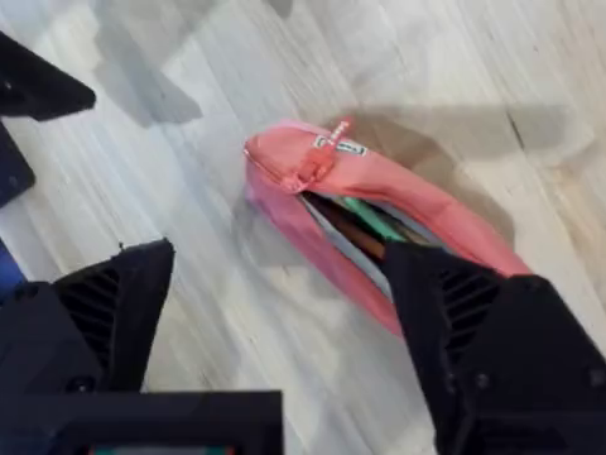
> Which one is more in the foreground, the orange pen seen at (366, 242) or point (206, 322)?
It looks like the orange pen seen at (366, 242) is nearer.
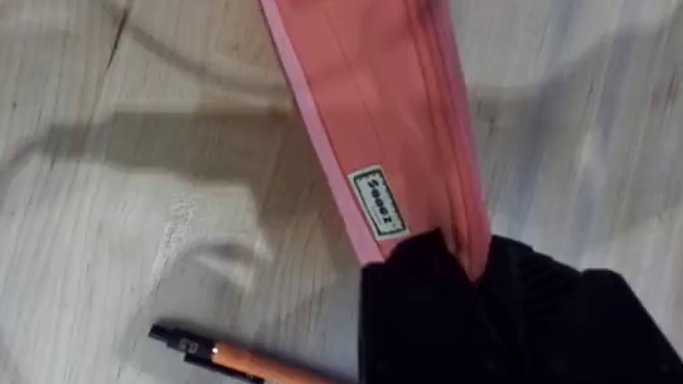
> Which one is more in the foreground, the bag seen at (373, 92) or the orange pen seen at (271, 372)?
It looks like the bag is nearer.
